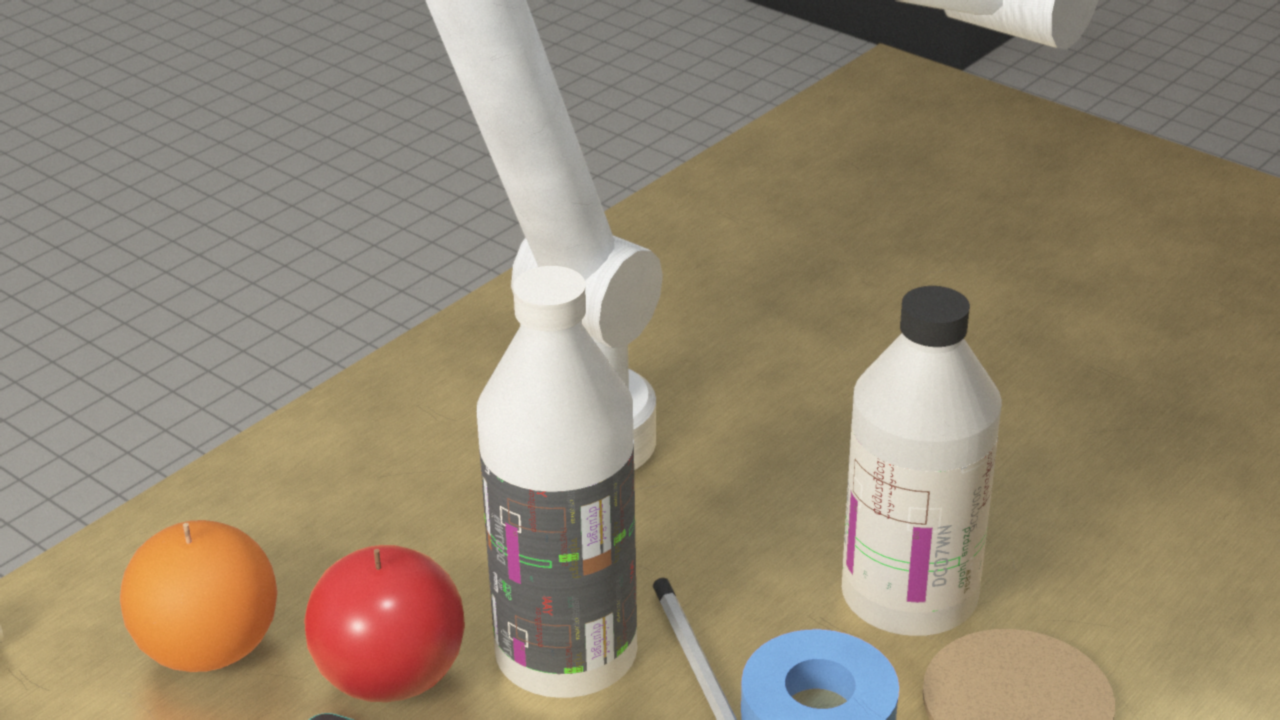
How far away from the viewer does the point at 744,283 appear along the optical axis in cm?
118.8

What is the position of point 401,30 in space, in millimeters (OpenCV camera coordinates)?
(-362, -500, 2965)

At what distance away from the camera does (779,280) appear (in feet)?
3.91

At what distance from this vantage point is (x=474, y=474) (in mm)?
1039

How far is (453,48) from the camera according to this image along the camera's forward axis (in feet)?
2.79

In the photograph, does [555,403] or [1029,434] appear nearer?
[555,403]

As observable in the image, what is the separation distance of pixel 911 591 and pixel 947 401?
0.10 metres

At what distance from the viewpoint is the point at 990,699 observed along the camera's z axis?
2.931 ft

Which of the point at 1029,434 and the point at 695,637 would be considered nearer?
the point at 695,637

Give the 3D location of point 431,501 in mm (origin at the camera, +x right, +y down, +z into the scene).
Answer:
(-109, 74, 1021)

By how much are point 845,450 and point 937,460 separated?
18.1cm

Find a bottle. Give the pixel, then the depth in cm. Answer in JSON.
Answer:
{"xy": [559, 497], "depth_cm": 83.5}

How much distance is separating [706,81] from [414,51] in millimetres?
445

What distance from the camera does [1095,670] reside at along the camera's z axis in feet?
2.98

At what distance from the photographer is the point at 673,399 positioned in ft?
3.58

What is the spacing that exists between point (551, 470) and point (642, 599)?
6.07 inches

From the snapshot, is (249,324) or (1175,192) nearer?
(1175,192)

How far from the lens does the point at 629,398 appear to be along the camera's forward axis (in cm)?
84.7
